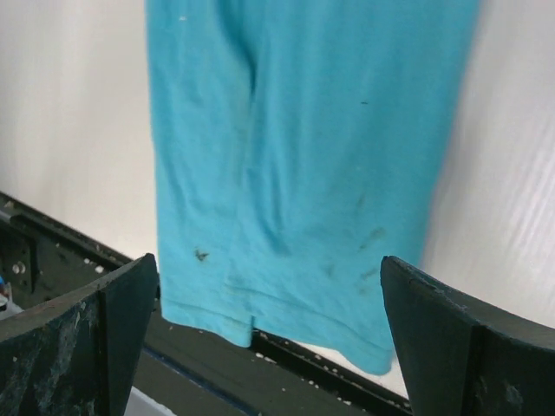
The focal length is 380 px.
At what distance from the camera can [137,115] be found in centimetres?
29.9

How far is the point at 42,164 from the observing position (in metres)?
0.37

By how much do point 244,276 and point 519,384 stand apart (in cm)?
22.8

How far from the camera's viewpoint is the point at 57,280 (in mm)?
405

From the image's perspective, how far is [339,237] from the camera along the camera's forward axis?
9.54 inches

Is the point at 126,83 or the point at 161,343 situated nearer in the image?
the point at 126,83

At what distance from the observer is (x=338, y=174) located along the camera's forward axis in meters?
0.23

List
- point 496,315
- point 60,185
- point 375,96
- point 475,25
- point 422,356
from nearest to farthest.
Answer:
point 496,315, point 422,356, point 475,25, point 375,96, point 60,185

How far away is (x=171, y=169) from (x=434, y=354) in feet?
0.78

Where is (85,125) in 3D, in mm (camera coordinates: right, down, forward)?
(-169, -73, 329)

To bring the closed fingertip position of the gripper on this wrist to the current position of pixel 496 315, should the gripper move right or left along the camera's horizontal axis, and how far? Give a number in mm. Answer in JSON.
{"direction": "right", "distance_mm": 55}

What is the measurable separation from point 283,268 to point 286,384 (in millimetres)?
102

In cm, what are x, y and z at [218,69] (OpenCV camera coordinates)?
(-4.0, -9.2, 25.1)

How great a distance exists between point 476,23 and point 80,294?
0.21 meters

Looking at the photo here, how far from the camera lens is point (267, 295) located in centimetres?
27.8

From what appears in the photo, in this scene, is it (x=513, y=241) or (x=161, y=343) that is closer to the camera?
(x=513, y=241)

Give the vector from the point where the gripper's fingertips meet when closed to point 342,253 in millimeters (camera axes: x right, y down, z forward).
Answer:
(46, 8, 95)

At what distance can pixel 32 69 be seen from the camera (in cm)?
34.2

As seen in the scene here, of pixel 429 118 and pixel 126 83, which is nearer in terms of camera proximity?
pixel 429 118

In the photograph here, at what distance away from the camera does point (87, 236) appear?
372 millimetres

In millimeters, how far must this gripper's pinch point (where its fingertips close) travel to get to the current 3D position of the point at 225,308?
165

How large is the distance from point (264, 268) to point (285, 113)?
0.361ft

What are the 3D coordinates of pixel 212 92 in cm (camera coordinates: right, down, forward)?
(-4.4, -7.9, 25.7)

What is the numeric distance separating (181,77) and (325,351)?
0.22 m

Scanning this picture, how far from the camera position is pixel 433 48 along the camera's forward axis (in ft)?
0.64

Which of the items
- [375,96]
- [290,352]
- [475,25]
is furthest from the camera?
[290,352]

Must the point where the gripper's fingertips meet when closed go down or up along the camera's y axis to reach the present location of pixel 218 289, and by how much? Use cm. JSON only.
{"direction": "down", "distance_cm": 4.4}
